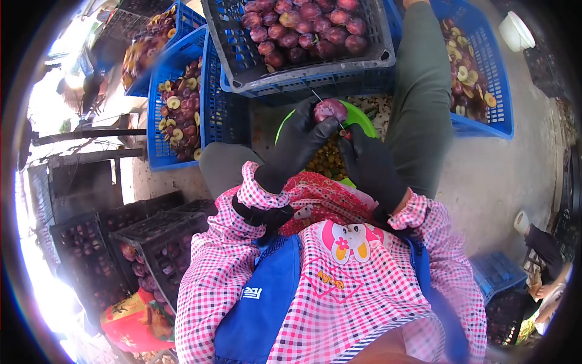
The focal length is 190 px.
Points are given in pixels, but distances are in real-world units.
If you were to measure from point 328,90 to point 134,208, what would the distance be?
3.329 feet

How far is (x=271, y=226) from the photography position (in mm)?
360

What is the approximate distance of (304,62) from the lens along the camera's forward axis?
1.424 feet

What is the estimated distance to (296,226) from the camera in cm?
39.3

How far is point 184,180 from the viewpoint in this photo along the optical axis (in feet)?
3.027

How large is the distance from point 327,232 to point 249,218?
0.131m

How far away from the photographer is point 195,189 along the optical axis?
918 millimetres

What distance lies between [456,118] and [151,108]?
114.1 centimetres

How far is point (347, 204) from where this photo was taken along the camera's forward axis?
35.8 centimetres

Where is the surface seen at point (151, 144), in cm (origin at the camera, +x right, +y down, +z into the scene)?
(-63.1, -17.9, 59.2)

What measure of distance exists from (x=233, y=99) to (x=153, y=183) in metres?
0.885

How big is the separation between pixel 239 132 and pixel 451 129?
28.15 inches

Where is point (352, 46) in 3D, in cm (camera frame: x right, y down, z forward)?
(13.7, -36.1, 36.4)

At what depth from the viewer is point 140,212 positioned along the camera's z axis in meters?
0.662

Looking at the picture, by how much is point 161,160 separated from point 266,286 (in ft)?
2.462

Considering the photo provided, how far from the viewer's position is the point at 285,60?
44.1 centimetres

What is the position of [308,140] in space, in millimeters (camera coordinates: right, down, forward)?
(13, -63, 252)

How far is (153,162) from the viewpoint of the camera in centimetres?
60.4
